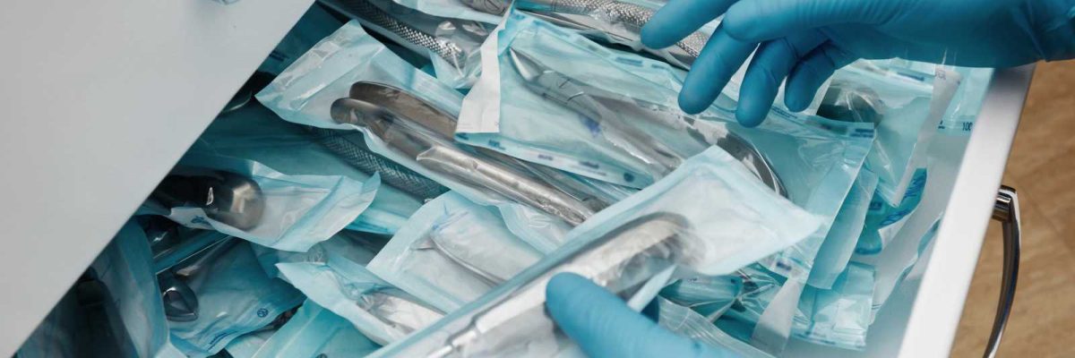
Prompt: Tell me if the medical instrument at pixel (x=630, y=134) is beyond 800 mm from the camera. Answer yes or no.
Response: no

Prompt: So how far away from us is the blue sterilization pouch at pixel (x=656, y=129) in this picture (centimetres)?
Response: 62.8 cm, roughly.

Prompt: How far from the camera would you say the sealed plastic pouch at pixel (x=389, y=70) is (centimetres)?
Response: 64.9 cm, roughly.

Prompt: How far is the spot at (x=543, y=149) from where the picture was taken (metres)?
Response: Close to 0.618 m.

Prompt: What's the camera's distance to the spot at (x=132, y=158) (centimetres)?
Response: Roughly 49.6 cm from the viewpoint.

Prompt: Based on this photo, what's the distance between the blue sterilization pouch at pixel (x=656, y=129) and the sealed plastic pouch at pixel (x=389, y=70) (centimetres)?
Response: Around 14.5 cm.

